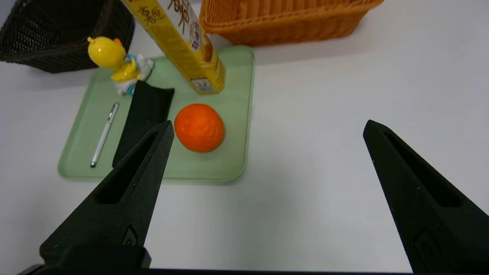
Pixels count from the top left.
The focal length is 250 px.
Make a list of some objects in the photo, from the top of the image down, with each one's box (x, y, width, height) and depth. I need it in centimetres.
black wicker basket: [0, 0, 134, 73]; 63.6 cm
orange wicker basket: [200, 0, 184, 46]; 38.6 cm
yellow drink carton: [121, 0, 104, 94]; 31.0 cm
yellow duck toy: [87, 36, 67, 60]; 42.0 cm
green tray: [58, 46, 196, 136]; 39.5 cm
black pouch: [112, 81, 63, 86]; 44.0 cm
white pen: [90, 102, 29, 66]; 47.4 cm
orange fruit: [174, 104, 51, 49]; 35.2 cm

